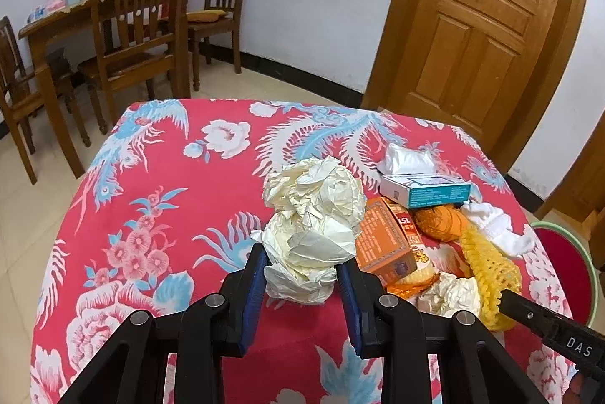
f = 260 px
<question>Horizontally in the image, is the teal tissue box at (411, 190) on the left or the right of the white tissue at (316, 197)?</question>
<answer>right</answer>
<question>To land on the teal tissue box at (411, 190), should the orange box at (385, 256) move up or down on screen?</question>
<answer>up</answer>
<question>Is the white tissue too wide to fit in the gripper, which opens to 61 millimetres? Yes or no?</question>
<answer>No</answer>
